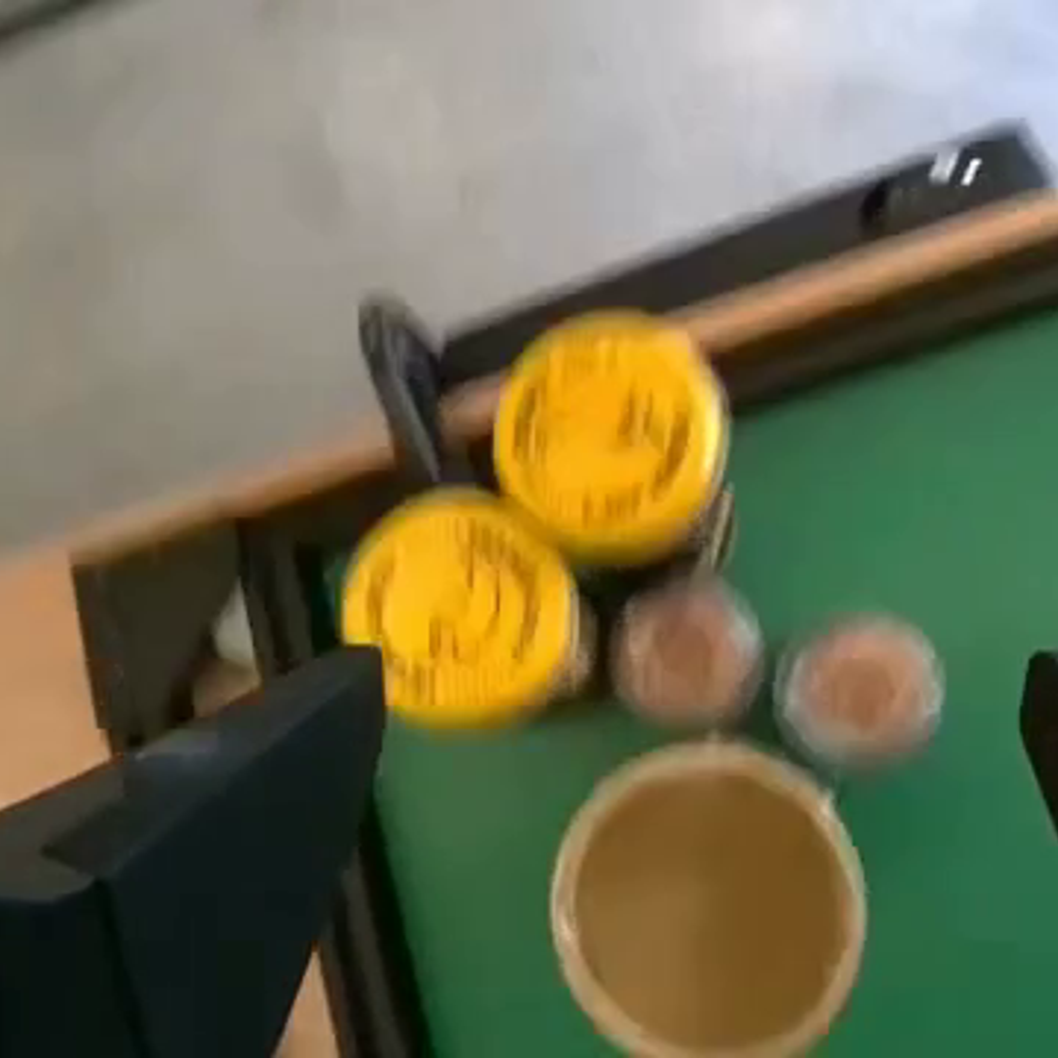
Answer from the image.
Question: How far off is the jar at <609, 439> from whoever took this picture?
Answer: approx. 19.5 cm

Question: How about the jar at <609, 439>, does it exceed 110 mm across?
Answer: no

